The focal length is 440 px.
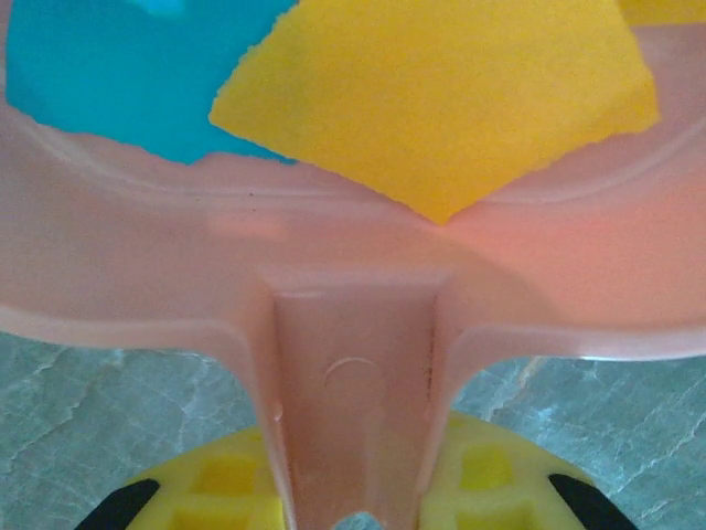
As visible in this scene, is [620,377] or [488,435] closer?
[488,435]

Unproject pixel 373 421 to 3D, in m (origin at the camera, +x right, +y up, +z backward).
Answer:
(0.004, -0.025, -0.069)

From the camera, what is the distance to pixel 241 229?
0.224ft

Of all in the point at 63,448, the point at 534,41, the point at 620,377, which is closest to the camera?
the point at 534,41

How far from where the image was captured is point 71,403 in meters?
0.19

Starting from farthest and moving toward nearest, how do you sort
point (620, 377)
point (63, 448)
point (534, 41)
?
point (63, 448) > point (620, 377) > point (534, 41)

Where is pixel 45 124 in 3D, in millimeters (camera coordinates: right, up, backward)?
(-50, 23, -71)

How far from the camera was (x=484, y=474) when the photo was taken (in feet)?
0.23

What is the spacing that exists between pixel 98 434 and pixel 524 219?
0.688 feet

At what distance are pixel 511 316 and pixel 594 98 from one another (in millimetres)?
36

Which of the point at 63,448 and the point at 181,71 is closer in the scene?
the point at 181,71

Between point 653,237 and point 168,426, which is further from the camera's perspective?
point 168,426

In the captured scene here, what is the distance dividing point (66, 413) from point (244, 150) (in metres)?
0.18

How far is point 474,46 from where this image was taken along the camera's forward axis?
0.06m

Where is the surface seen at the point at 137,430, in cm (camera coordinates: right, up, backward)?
(-9.6, -7.5, -19.6)

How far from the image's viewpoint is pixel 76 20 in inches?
2.46

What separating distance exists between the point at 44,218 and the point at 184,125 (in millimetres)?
26

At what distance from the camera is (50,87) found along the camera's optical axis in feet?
0.22

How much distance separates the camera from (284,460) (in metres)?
0.07

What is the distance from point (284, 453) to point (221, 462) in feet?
0.04

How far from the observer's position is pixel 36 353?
181 millimetres

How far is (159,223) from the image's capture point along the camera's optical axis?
6.9 cm

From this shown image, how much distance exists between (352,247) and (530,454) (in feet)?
0.14
